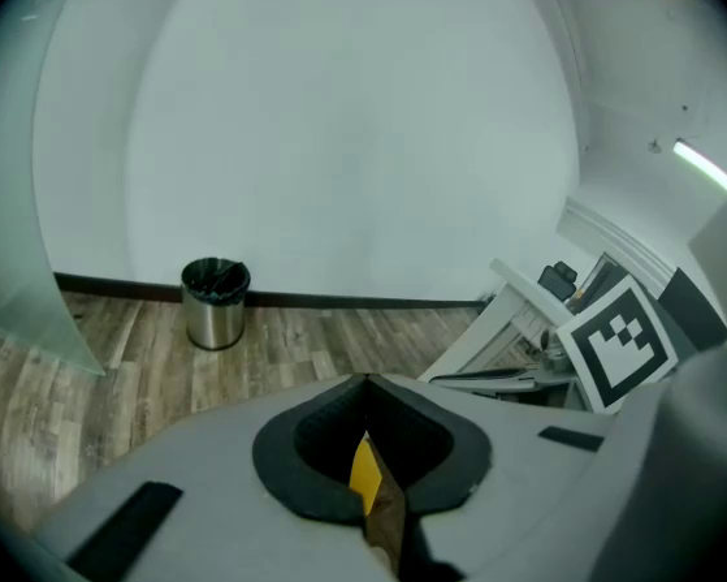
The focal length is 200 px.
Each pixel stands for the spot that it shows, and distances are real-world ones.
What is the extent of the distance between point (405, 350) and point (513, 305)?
953 mm

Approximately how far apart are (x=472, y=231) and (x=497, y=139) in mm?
666

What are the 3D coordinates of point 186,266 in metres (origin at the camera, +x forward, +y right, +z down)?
(0.556, -0.631, -0.078)

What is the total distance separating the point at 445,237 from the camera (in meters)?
1.243

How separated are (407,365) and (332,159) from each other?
1109 millimetres

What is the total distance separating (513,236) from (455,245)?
3.124 feet

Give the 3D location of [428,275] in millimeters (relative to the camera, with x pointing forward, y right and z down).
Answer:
(1441, 494, -116)

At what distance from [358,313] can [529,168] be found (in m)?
1.849

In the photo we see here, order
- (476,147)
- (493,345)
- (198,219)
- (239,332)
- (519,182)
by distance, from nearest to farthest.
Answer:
(493,345), (198,219), (239,332), (476,147), (519,182)

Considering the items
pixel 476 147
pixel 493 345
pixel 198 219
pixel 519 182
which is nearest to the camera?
pixel 493 345

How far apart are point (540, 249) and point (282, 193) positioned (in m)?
3.544

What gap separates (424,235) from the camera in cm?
114.3

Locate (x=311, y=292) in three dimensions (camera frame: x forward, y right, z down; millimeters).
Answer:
(1056, -285, 9)

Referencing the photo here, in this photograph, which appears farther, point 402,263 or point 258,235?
point 402,263

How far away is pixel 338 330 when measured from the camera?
1.091 metres

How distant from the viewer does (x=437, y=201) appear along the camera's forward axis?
39.78 inches

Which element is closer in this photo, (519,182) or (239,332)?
(239,332)

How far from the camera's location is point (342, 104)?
1.741 ft

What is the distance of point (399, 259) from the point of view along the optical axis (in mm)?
1191

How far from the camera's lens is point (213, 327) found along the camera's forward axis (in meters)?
0.611

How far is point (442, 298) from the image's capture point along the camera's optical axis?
1.794 metres

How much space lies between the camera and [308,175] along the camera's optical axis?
662mm

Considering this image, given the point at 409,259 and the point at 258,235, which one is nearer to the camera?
the point at 258,235
